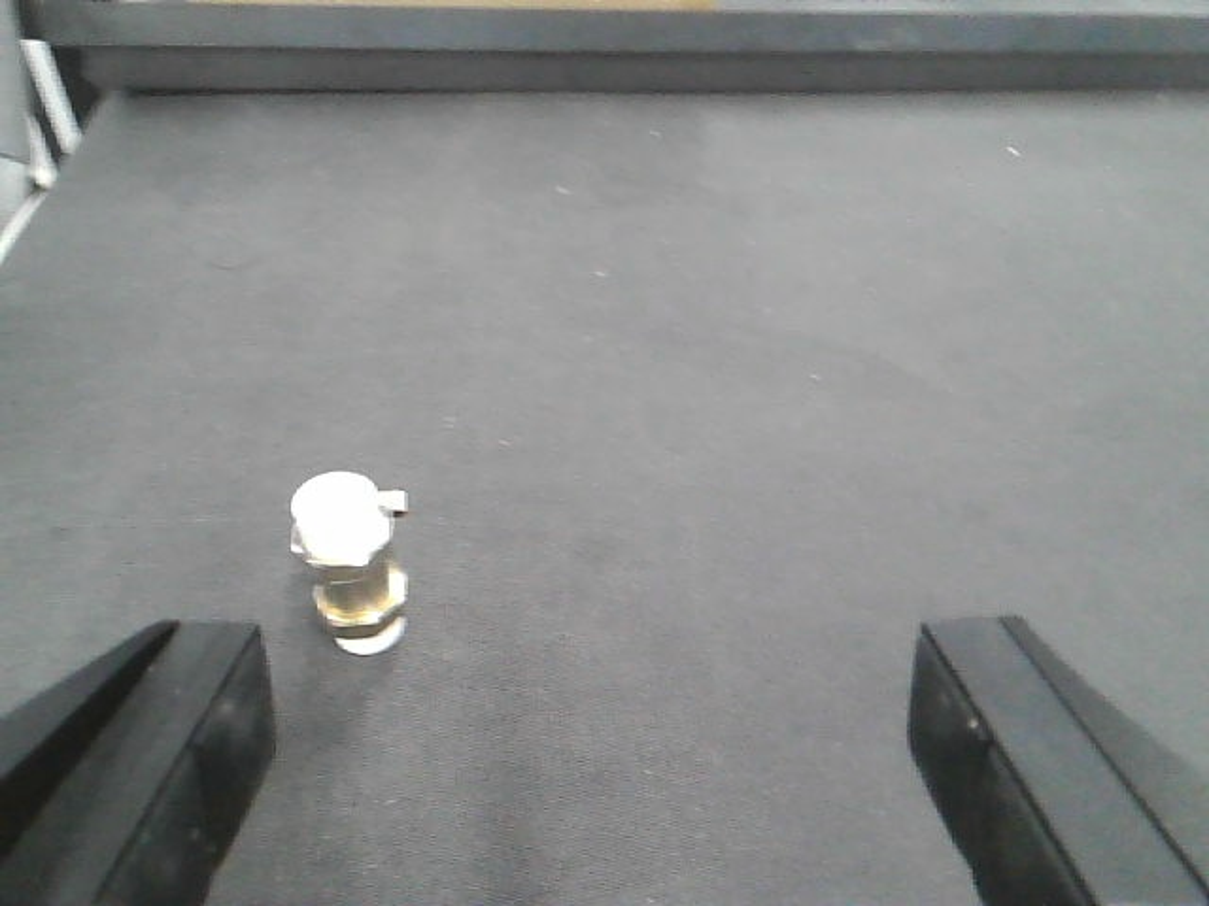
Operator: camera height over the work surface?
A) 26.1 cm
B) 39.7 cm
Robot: B) 39.7 cm
